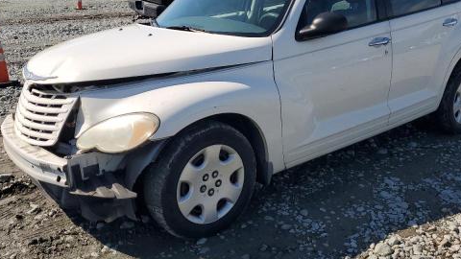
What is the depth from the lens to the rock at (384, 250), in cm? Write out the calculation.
Edges: (374, 250), (393, 250)
True size parallel to the image plane ≈ 12.1 cm
Size in the image = 393 - 374 = 19 px
Focal length ≈ 520 px
Depth = focal length * true size / size in the image = 520 * 12.1 / 19 = 331.2 cm
